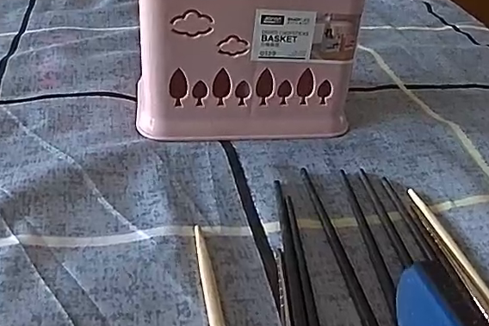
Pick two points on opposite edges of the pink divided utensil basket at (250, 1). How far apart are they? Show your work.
True size: about 13.8 cm
Opposite edges: (140, 23), (359, 23)
Apparent size = 359 - 140 = 219 px
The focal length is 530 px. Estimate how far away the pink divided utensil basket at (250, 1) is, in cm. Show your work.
Depth = focal length * true size / apparent size = 530 * 13.8 / 219 = 33.4 cm
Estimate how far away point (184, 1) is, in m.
0.310
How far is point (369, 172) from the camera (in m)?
0.321
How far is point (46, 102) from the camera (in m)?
0.382
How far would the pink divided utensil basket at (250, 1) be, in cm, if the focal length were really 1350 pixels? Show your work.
Depth = focal length * true size / apparent size = 1350 * 13.8 / 219 = 85.1 cm
